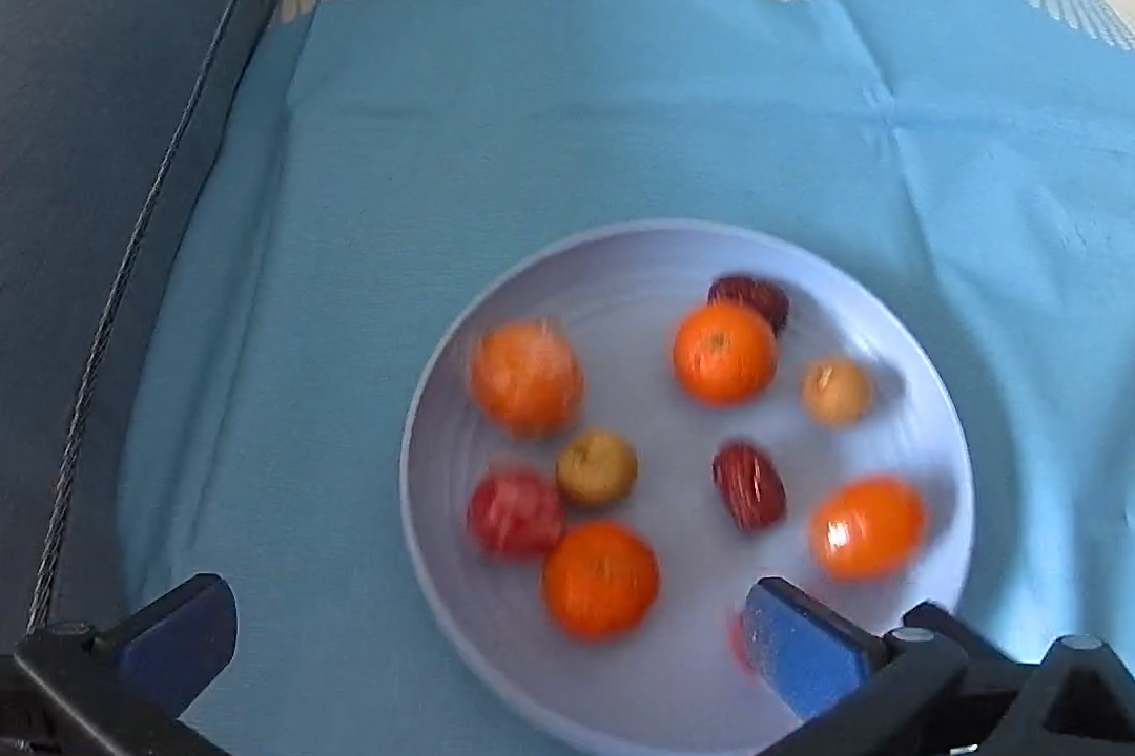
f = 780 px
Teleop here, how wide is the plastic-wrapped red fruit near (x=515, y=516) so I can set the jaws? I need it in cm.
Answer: 3.1 cm.
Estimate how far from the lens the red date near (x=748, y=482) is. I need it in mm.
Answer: 251 mm.
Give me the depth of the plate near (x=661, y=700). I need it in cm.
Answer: 23.0 cm.
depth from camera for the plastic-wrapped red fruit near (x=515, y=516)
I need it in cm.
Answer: 24.4 cm.
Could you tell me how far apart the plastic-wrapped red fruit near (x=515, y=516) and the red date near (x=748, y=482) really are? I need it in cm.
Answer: 7.9 cm.
